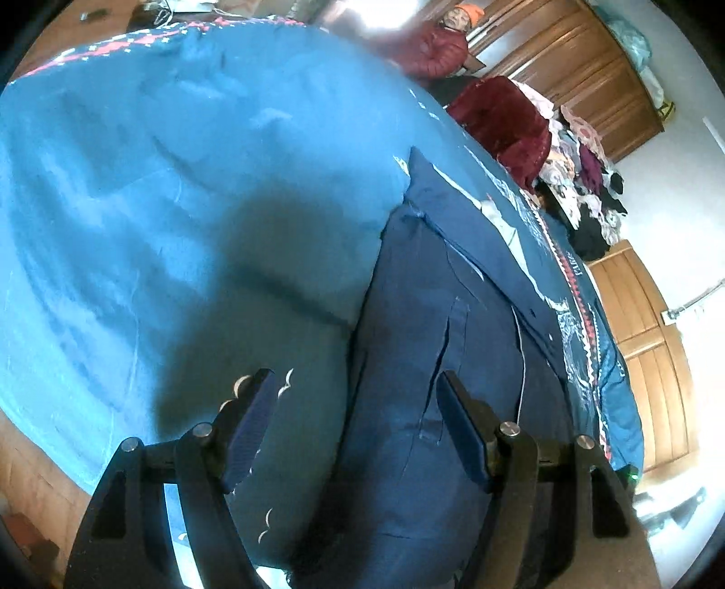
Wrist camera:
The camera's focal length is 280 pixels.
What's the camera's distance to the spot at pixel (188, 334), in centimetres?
about 10.7 cm
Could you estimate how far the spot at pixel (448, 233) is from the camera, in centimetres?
about 34.0 cm
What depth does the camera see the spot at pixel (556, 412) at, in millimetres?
about 389 mm
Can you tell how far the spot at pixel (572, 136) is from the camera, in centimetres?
about 124.8 cm
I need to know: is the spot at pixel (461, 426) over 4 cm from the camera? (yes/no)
yes
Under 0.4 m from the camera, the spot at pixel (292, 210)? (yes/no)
yes
